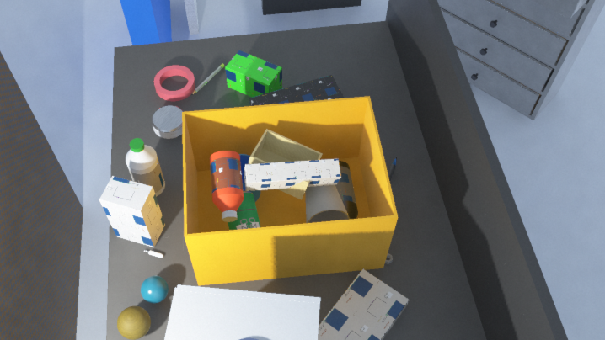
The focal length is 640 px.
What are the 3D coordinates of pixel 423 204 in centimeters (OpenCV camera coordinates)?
(27.7, 8.0, 147.3)

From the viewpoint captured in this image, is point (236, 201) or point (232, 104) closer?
point (236, 201)

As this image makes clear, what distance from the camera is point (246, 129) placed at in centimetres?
140.0

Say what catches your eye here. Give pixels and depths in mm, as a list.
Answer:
- box (253,75): 1589 mm

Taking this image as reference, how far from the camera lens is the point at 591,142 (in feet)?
8.603

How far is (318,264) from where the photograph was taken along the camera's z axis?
1329 mm

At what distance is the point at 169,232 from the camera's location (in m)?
1.419

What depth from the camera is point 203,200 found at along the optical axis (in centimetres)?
146.4

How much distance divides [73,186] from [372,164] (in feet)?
4.933

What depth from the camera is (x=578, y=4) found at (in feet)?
6.957

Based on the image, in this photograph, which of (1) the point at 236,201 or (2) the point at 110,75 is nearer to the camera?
(1) the point at 236,201

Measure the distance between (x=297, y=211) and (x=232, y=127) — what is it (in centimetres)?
24.4

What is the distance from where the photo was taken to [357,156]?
5.056 ft

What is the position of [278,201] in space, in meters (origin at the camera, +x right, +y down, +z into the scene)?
(-0.056, 0.073, 1.467)

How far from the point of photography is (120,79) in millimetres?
1675

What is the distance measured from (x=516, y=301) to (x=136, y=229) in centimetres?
76.8

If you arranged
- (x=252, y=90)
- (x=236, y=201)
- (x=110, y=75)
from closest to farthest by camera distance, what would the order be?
(x=236, y=201)
(x=252, y=90)
(x=110, y=75)

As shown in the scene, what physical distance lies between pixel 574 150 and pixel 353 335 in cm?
171.2
